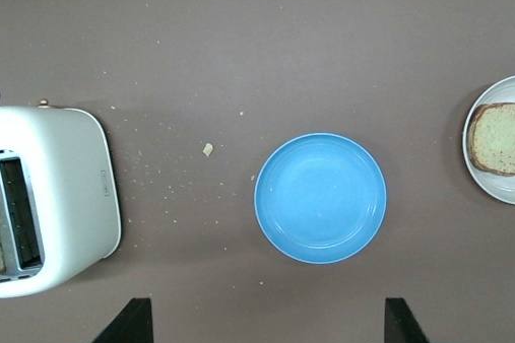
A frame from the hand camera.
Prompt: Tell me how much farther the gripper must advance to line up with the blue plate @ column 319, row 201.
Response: 444 mm

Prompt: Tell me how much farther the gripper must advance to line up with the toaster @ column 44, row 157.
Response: 286 mm

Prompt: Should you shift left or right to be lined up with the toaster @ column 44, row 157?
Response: left

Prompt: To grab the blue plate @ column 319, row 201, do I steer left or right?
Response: right

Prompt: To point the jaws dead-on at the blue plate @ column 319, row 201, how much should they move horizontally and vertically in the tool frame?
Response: right: 47 mm / down: 44 mm

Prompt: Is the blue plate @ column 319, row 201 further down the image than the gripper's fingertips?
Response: no

